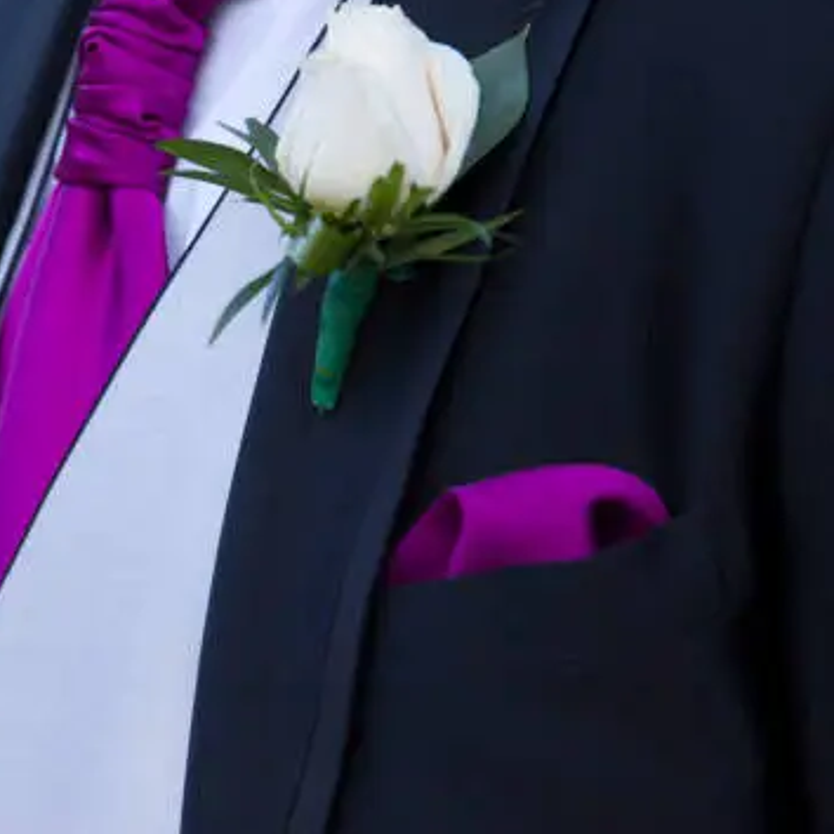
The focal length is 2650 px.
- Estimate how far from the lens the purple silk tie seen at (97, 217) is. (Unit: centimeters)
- about 111.0 cm
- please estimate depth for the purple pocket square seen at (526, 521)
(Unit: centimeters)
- about 91.8 cm
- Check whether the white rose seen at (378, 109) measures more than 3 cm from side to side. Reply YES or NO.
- YES
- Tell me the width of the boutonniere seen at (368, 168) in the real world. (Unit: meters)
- about 0.131 m
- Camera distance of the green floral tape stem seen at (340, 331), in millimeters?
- about 958 mm
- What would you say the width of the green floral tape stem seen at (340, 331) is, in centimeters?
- about 1.4 cm
